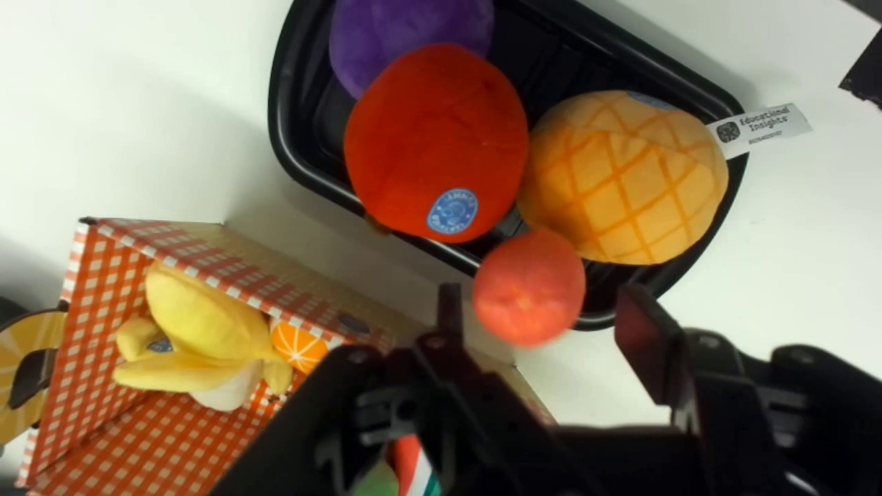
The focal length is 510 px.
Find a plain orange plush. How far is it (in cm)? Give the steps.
Location: (436, 147)
Edge pixels: (410, 234), (464, 49)
Apparent size = √((464 − 410)² + (234 − 49)²) = 193 px
Real size ≈ 7.6 cm
Distance from the camera = focal length × real size ÷ apparent size = 510 × 7.6 ÷ 193 = 20.1 cm
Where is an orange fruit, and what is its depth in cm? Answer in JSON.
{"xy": [298, 345], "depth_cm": 29.7}
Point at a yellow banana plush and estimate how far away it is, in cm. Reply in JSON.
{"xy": [197, 352], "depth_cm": 28.1}
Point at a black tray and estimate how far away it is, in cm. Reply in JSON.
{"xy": [565, 54], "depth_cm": 27.5}
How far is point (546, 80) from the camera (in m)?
0.281
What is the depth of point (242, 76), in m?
0.299
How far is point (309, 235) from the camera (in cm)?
32.8
